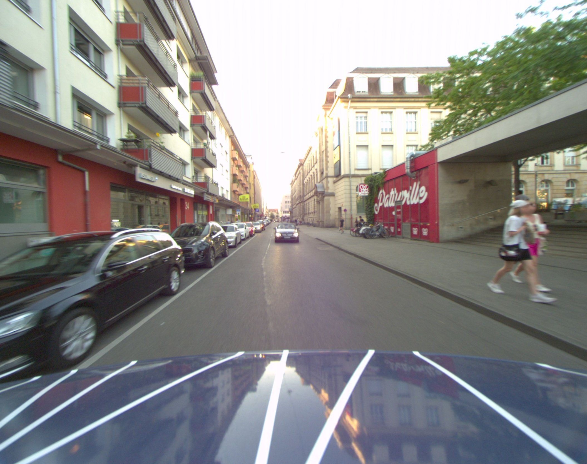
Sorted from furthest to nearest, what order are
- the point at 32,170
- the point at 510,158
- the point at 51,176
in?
the point at 510,158 > the point at 51,176 > the point at 32,170

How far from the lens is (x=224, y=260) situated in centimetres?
1102

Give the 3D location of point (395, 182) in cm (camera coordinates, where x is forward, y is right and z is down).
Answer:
(1799, 718, -348)

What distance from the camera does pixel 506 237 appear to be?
4.56 metres

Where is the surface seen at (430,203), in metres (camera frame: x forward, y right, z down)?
(13.96, 7.43, -1.56)

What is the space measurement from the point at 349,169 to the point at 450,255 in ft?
82.1

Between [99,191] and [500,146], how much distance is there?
51.7 ft

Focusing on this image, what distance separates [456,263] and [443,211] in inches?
231

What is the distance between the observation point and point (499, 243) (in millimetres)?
4704

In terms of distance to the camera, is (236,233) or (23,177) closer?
(23,177)

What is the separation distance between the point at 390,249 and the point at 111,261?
11.2 m

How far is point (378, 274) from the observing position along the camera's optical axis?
25.7ft

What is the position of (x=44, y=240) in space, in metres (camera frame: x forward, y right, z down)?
(7.58, -7.69, 0.26)

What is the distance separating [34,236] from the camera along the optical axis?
7.27m

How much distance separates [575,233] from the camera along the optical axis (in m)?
10.2

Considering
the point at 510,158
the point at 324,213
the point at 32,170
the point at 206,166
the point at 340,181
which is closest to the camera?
the point at 32,170

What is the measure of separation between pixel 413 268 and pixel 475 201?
8.14 m

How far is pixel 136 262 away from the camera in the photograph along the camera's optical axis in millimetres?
4408

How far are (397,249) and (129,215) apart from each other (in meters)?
39.0

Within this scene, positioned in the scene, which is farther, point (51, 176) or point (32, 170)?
point (51, 176)

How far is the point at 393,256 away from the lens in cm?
1044

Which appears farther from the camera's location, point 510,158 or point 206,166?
point 206,166

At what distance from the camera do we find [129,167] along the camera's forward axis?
10.4 metres
